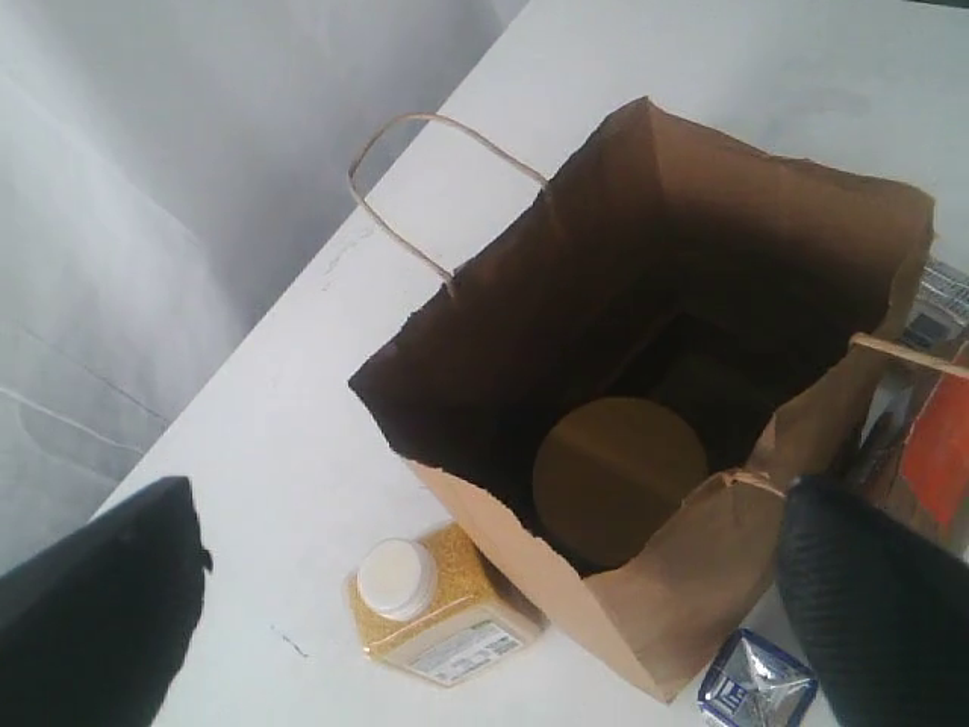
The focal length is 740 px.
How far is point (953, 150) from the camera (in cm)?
59.6
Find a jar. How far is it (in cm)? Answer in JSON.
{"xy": [623, 482], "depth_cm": 39.0}
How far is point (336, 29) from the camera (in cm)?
78.2
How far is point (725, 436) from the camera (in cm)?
54.4
